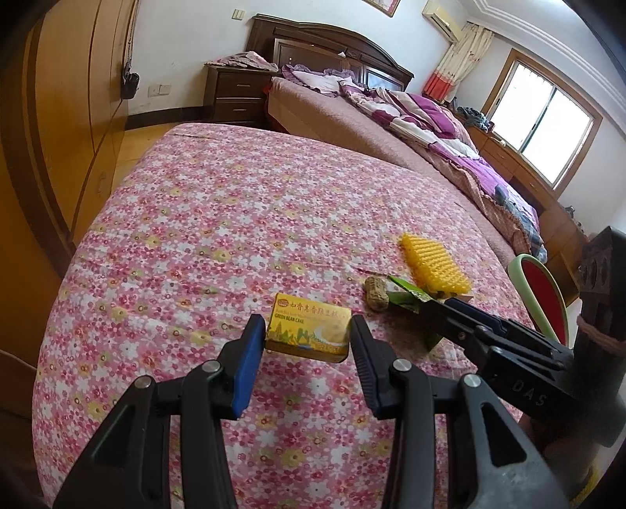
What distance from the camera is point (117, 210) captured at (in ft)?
0.56

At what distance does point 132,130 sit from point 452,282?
6.932ft

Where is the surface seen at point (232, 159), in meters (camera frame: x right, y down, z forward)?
(-0.098, -0.125, 0.274)

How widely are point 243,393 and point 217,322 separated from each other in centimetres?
7.9

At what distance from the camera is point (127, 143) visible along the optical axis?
3.796ft

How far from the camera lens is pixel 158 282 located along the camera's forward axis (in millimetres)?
146

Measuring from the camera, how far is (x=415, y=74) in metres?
2.26

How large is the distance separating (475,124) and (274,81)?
101.23 inches

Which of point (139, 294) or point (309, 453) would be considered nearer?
point (309, 453)

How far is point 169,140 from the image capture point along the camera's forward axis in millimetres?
269

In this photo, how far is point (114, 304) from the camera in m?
0.12

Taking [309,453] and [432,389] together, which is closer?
[432,389]

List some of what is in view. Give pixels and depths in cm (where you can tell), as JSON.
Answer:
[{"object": "nightstand", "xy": [234, 94], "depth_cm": 133.2}, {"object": "green-rimmed red bin", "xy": [542, 297]}, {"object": "small yellow green-bean-cake box", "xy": [308, 332], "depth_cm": 11.1}, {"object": "pink floral bedspread", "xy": [219, 219], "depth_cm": 20.1}]

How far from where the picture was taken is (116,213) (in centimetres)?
16.7

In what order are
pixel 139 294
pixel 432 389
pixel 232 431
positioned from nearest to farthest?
pixel 432 389 < pixel 232 431 < pixel 139 294

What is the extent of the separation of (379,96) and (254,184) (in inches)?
73.92

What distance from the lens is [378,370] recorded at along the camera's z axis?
7.8 centimetres

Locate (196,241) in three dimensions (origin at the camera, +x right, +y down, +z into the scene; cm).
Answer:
(-9.2, -1.4, 18.0)
